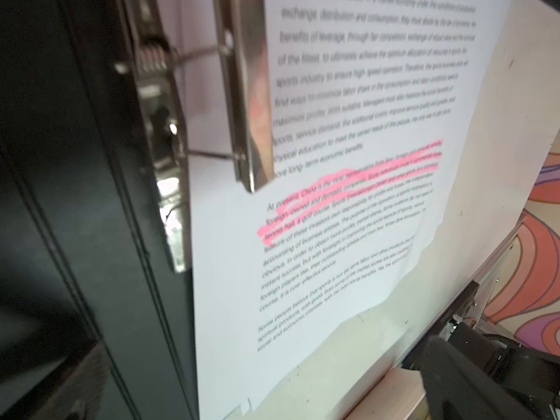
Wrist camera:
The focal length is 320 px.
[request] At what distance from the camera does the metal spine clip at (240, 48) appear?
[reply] around 64 mm
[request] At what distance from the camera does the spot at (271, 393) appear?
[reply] around 209 mm
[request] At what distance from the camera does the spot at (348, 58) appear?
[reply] around 123 mm
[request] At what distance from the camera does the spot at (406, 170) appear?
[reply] around 201 mm
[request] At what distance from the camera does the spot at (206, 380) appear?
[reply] around 153 mm
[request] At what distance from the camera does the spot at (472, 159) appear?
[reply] around 281 mm
